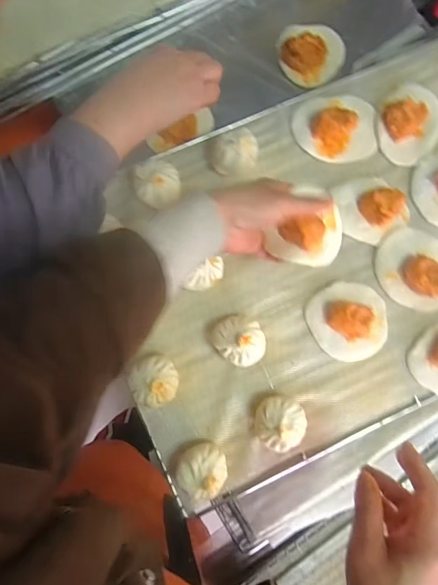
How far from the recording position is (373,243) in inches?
19.56

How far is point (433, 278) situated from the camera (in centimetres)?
47.0

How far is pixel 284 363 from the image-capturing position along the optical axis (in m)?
0.494

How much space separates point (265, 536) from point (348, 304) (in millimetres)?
279

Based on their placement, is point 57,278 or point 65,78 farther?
point 65,78

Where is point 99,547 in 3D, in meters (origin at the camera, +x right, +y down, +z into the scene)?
(-0.058, 0.125, 0.208)

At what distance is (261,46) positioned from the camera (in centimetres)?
57.7

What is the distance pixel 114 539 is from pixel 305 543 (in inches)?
13.97

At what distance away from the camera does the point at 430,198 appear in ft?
1.656

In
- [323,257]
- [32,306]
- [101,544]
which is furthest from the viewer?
[323,257]

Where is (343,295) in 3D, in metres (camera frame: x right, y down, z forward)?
(0.145, 0.003, 0.493)

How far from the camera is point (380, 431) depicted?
494 mm

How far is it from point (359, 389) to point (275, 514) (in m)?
0.171

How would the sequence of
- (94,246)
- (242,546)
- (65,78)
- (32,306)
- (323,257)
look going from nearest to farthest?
(32,306) < (94,246) < (323,257) < (242,546) < (65,78)

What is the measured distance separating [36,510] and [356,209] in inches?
17.15

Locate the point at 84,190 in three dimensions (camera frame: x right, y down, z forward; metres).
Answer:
(-0.115, -0.087, 0.361)

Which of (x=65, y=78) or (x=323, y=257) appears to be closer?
(x=323, y=257)

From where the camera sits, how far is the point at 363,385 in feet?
1.603

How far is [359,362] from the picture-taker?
487 mm

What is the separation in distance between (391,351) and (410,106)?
28.3 centimetres

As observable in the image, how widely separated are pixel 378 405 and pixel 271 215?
0.266m

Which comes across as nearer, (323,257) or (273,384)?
(323,257)

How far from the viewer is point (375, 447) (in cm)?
49.4
